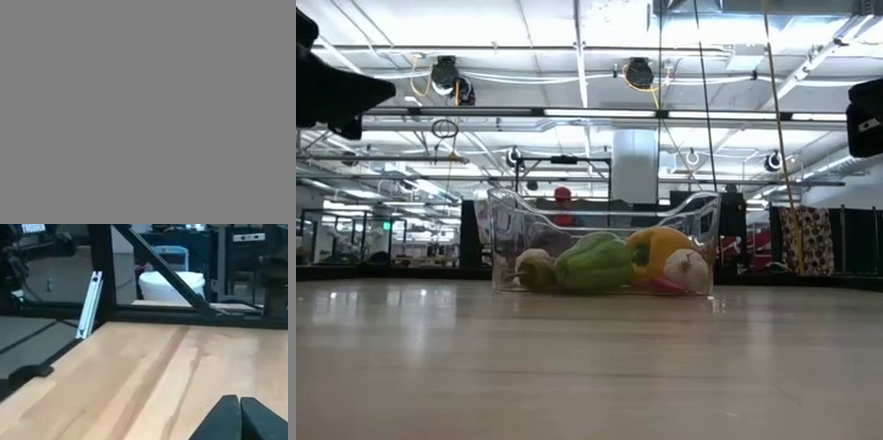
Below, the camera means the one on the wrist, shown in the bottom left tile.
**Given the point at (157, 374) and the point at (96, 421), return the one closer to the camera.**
the point at (96, 421)

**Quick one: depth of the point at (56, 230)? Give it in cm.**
around 98.6 centimetres

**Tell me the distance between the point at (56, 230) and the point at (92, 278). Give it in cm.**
around 26.0 centimetres

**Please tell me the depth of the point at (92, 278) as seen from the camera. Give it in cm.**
around 80.2 centimetres

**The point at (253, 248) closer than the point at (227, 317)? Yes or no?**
yes

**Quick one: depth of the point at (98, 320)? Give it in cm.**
around 81.5 centimetres

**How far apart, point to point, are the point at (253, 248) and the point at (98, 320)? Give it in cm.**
around 37.4 centimetres

